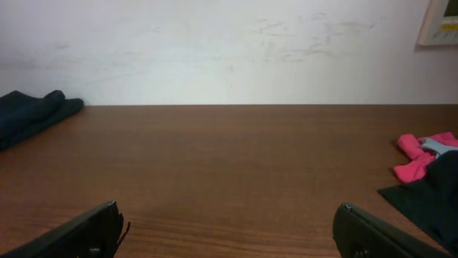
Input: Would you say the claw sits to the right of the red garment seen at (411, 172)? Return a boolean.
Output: false
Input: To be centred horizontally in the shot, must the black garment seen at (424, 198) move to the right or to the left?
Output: left
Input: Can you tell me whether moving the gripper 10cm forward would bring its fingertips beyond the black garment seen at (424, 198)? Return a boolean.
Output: false
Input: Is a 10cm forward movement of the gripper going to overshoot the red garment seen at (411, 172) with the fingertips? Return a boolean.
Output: false
